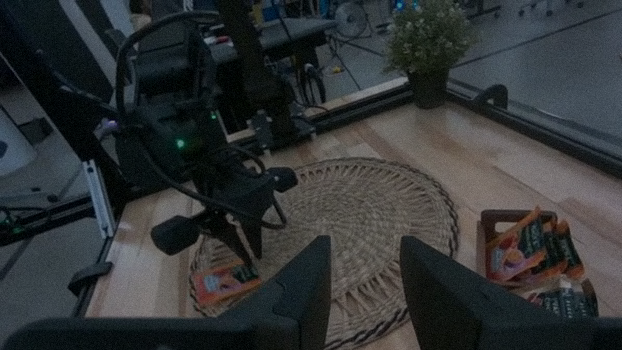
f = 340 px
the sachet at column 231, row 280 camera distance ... 0.430 m
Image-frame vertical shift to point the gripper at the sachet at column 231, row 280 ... down
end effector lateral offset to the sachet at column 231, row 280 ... left 0.142 m
